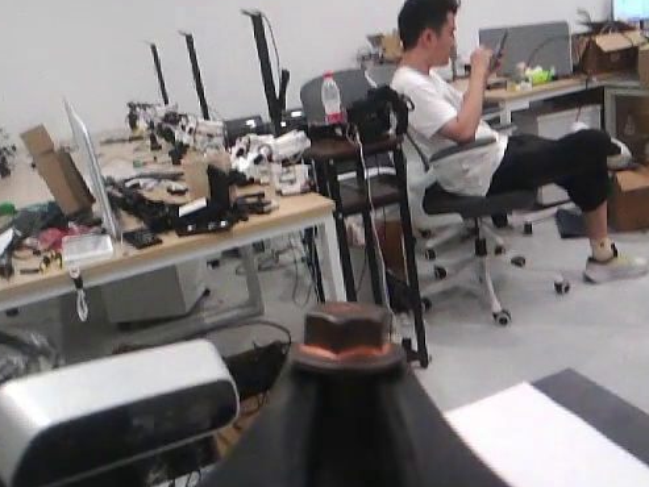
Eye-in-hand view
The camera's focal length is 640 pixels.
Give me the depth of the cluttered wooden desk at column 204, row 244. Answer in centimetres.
I'd say 176.2 cm.
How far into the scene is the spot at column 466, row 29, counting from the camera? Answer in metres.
The depth is 4.889 m.
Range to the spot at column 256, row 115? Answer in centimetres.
Close to 452.8 cm.
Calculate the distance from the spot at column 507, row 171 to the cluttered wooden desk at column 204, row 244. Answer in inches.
It comes to 51.2 in.
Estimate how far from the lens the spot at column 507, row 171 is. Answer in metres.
Depth: 2.494 m.
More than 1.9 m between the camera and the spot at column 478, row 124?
Yes.
